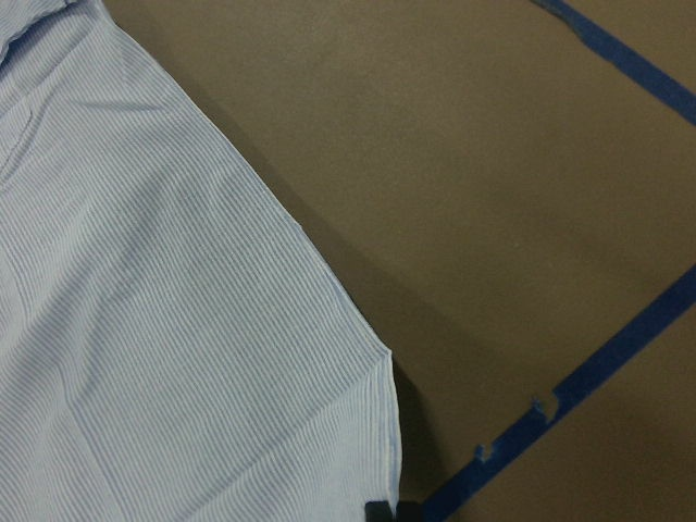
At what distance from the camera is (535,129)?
0.220 metres

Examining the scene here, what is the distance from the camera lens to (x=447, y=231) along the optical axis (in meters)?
0.223

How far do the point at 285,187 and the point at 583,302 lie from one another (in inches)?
5.74

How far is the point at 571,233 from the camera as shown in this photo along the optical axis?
0.679 ft

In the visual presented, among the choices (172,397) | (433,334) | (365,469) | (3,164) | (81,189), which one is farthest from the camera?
(3,164)

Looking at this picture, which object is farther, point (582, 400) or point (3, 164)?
point (3, 164)

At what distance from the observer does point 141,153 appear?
280mm

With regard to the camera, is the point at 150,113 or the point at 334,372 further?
the point at 150,113

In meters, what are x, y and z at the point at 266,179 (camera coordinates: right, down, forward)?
(-0.042, -0.041, 0.256)

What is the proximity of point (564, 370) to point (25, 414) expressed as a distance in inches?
10.45

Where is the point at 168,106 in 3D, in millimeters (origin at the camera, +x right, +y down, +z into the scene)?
(-101, -86, 281)

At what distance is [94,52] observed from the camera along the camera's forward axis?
0.306 meters

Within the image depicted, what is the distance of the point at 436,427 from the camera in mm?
209

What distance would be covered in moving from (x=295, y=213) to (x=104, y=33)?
0.179m

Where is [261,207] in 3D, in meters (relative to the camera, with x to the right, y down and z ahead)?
(-0.044, -0.026, 0.251)

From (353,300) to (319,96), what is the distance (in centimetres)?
10.7

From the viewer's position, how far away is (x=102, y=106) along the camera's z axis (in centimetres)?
29.5

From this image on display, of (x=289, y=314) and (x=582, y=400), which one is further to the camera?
(x=289, y=314)

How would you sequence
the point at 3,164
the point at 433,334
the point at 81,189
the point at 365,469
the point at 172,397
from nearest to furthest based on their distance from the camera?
1. the point at 365,469
2. the point at 433,334
3. the point at 172,397
4. the point at 81,189
5. the point at 3,164

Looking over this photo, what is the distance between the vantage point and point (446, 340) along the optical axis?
214 millimetres

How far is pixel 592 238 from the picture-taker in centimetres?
20.4

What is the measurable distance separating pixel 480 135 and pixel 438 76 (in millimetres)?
37
